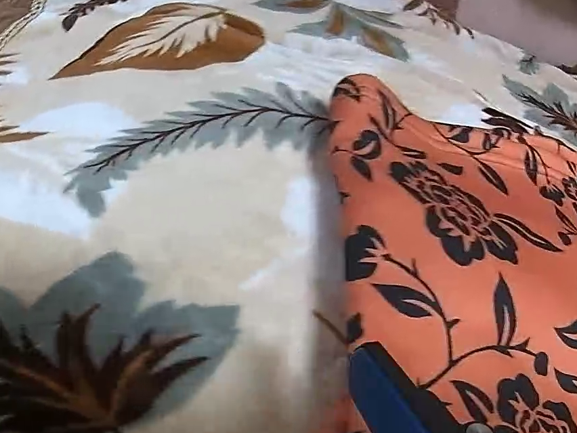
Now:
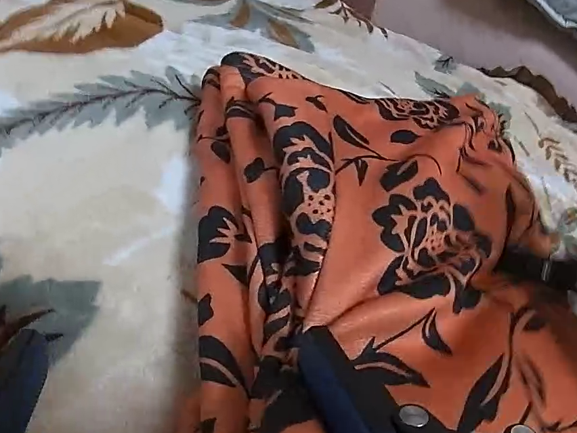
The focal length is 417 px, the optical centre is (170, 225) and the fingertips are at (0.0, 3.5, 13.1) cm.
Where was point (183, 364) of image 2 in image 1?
[318, 381]
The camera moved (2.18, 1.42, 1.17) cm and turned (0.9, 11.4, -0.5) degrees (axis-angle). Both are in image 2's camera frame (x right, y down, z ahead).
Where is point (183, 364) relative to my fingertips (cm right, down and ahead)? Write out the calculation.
In image 1: (318, 381)
Lens distortion: too large to triangulate
Estimated depth ≈ 14.6 cm
Right of the camera = (x - centre x) · depth / focal length = (183 - 170) · 14.6 / 417 = 0.5 cm
Down from the camera = (y - centre y) · depth / focal length = (364 - 225) · 14.6 / 417 = 4.9 cm
From the fingertips = (right, down, depth) - fingertips = (0.5, 4.9, 14.6) - (0.0, 3.5, 13.1) = (0.5, 1.4, 1.5) cm
Between the fingers? no
